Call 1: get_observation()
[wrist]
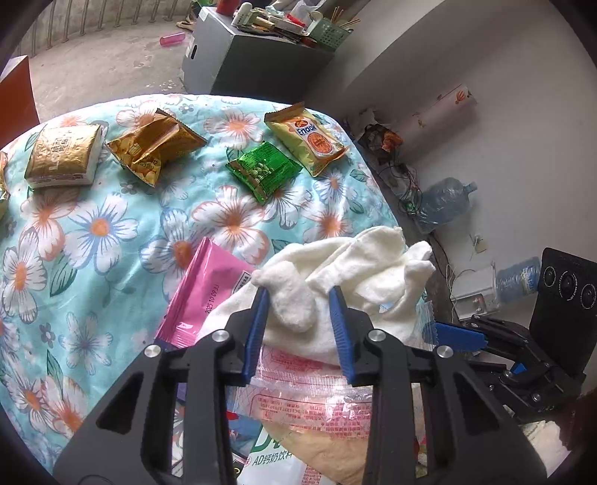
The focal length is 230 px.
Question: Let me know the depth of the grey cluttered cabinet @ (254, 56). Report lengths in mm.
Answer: 621

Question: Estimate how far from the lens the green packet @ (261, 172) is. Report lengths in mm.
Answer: 206

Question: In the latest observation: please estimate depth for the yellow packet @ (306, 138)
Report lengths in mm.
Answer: 263

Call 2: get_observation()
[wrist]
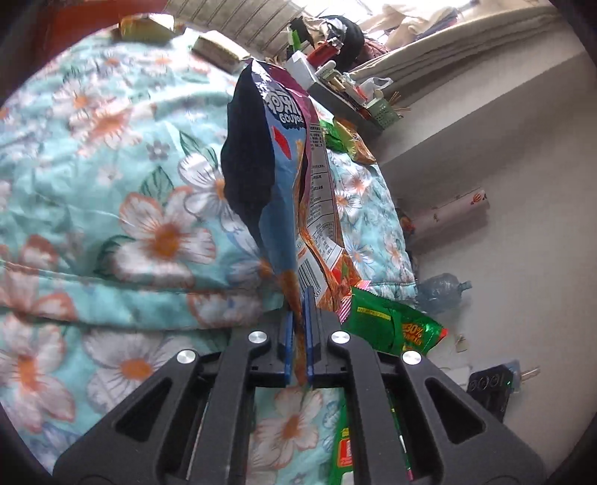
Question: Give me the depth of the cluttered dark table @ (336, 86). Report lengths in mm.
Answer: 894

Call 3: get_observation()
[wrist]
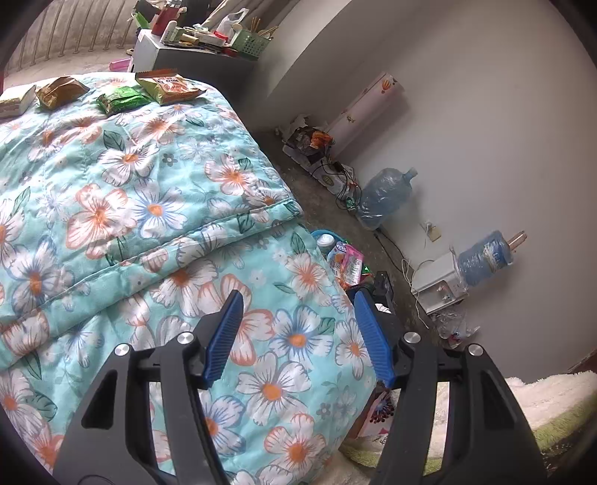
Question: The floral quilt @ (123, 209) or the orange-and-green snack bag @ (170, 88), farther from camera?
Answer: orange-and-green snack bag

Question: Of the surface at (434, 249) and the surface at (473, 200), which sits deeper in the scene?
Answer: surface at (434, 249)

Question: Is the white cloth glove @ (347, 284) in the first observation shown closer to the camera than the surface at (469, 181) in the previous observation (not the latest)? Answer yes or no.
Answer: Yes

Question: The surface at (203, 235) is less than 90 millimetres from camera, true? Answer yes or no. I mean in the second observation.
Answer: No

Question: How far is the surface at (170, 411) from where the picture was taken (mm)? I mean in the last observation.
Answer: 41

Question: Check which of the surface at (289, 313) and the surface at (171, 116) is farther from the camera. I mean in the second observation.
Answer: surface at (171, 116)

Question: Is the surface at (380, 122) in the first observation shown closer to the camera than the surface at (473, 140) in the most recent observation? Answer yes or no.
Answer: No

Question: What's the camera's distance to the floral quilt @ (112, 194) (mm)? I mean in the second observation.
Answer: 99

